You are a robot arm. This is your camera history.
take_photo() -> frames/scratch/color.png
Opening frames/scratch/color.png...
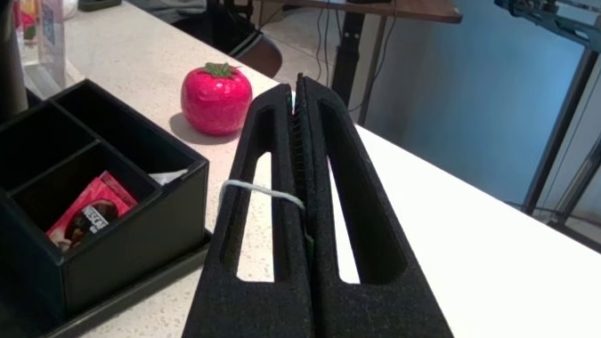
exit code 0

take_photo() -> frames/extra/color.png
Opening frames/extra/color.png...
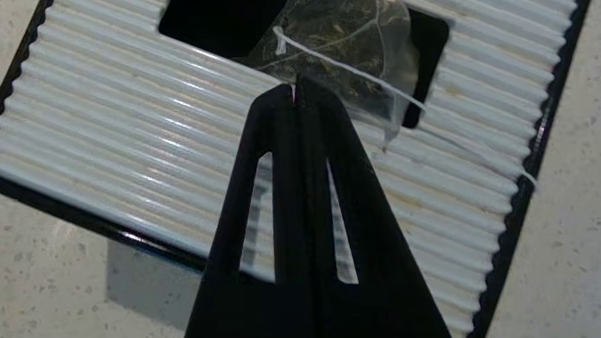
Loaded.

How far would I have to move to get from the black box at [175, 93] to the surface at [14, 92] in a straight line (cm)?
4.0

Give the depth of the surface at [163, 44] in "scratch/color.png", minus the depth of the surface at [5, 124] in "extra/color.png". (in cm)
67.2

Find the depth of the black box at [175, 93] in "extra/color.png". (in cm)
13.5

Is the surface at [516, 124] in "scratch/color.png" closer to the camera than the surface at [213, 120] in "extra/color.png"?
No.

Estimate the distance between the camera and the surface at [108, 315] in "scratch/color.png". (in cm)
38.6

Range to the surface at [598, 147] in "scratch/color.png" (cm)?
113.7

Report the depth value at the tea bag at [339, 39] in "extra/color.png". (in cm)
13.9

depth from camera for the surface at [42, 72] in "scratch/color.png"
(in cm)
65.6

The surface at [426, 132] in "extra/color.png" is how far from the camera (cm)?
14.0

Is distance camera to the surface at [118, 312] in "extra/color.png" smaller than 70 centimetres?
Yes.

